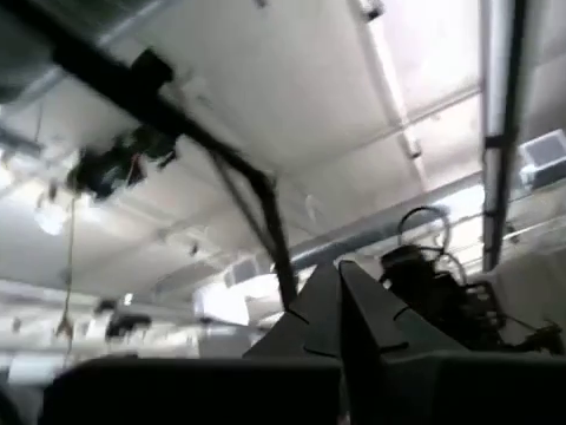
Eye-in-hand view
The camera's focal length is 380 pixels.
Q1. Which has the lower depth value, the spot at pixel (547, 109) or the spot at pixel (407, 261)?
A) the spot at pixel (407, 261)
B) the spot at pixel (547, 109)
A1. A)

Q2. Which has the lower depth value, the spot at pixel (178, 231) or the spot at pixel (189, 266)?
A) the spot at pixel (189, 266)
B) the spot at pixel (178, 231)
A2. B)

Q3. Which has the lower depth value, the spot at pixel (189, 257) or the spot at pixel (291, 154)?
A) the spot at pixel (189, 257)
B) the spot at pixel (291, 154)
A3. B)

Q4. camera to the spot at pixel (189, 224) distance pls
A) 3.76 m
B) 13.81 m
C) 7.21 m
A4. A)

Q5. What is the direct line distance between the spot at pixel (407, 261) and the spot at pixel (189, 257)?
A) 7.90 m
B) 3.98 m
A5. B)

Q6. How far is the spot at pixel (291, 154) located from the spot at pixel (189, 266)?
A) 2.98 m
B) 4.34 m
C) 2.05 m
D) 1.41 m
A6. C)

